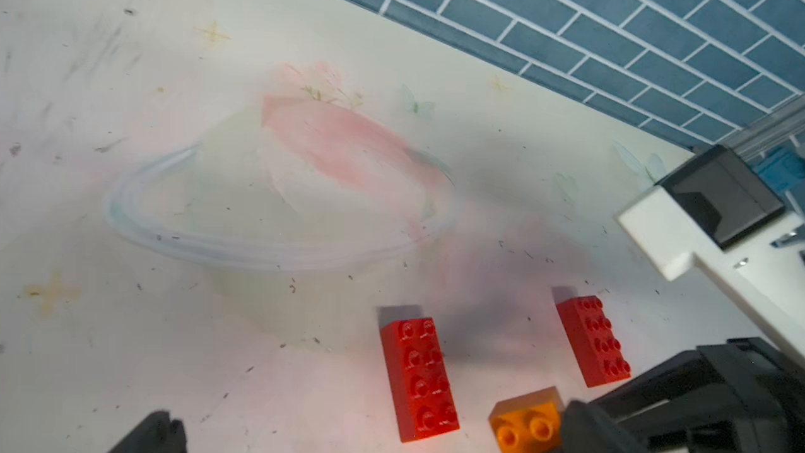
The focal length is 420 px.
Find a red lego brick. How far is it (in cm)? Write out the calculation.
Location: (424, 405)
Endpoints: (390, 384), (445, 371)
Span in pixels = sqrt((445 - 390)^2 + (384 - 371)^2) = 57 px
Real span ≈ 3.5 cm
Distance = focal length * real span / span in pixels = 420 * 3.5 / 57 = 25.8 cm
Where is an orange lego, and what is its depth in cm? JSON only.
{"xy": [525, 419], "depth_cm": 17.3}
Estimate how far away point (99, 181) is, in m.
0.252
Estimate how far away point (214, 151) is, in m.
0.295
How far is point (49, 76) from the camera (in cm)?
27.0
